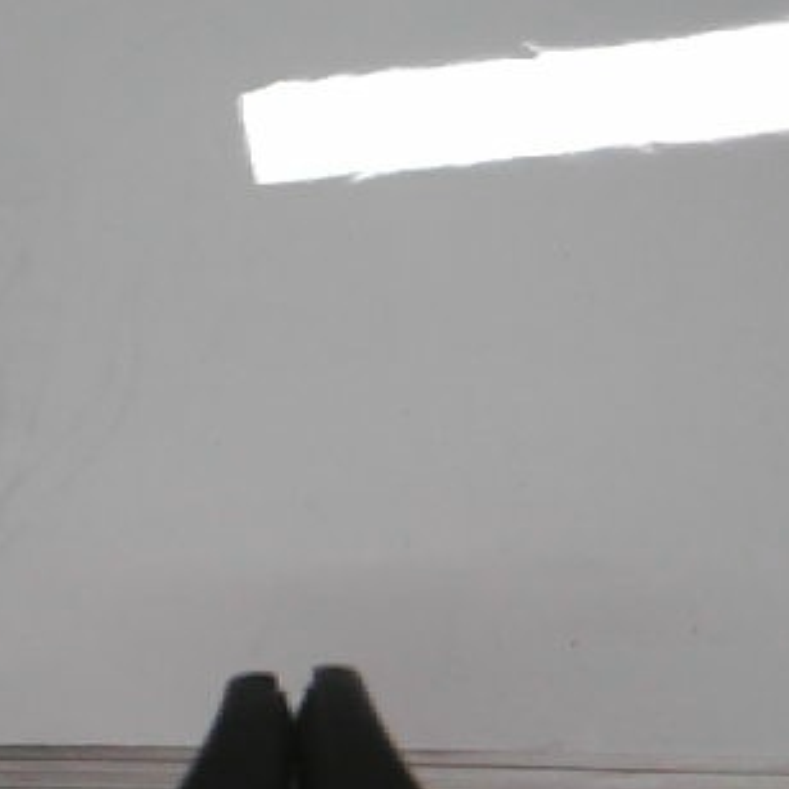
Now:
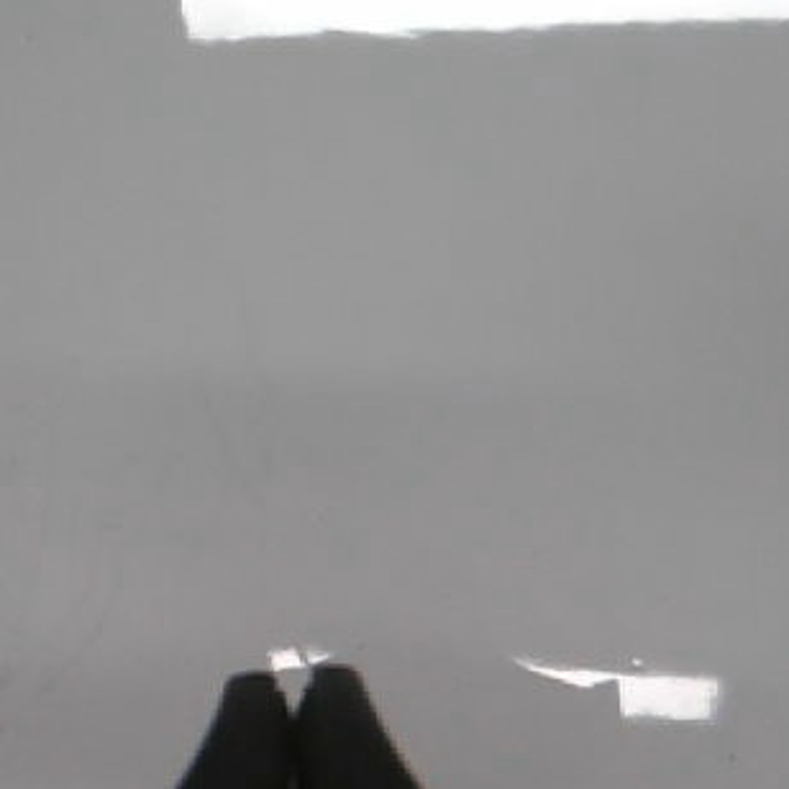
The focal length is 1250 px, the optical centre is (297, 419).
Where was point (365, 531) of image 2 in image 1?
[404, 290]
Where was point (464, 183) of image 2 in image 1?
out of view
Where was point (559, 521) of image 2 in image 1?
[620, 257]
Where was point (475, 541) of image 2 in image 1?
[527, 288]
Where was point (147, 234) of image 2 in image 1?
[160, 16]
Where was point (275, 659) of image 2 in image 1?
[311, 434]
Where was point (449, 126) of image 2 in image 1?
out of view
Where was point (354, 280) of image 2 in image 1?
[380, 36]
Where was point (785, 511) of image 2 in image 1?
out of view
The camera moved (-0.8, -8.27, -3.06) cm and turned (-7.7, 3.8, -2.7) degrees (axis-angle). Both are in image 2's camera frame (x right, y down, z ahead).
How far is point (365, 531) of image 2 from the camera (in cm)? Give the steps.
In image 1: (404, 290)
Lens distortion: small
Without the rotation = (404, 290) rotated by (7.7, -3.8, 2.7) degrees = (332, 121)
Parallax in y = 121 - 531 = -410 px
Pixels from centre = 121 - 419 = -298 px
Depth = (focal length × move down - pixels from centre × move ahead) / parallax = (1250 × (-8.27) - (-298) × (-3.06)) / (-410) = (-10337.5 - 911.88) / (-410) = -11249.38 / (-410) = 27.4 cm
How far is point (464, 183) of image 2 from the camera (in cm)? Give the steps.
In image 1: out of view, so can't triangulate
Depth ≈ 28.0 cm
